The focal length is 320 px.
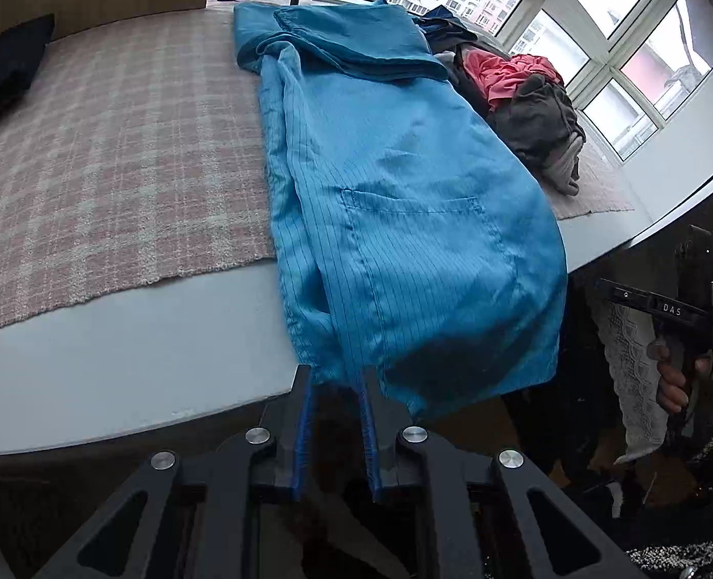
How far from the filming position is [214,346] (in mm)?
148

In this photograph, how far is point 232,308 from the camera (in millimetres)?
160

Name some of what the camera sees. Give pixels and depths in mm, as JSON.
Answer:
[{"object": "blue striped garment", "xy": [395, 176], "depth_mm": 231}]

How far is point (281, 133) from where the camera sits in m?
0.208

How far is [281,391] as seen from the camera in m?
0.151

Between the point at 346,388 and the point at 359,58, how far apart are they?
1.159 ft

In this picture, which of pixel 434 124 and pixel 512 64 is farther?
pixel 512 64

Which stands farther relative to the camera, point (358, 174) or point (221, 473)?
point (358, 174)

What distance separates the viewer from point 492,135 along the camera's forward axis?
0.958ft

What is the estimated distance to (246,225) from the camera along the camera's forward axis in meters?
0.183

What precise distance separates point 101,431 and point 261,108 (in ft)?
0.863

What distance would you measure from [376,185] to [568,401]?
0.887 meters

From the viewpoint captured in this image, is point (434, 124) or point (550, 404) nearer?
point (434, 124)

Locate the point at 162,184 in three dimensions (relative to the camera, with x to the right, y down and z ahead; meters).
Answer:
(-0.128, -0.071, 0.173)

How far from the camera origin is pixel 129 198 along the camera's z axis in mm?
160

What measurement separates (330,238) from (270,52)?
0.240 m

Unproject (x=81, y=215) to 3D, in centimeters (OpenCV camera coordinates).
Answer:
(-17.6, -4.9, 14.2)

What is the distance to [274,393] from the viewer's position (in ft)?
0.491
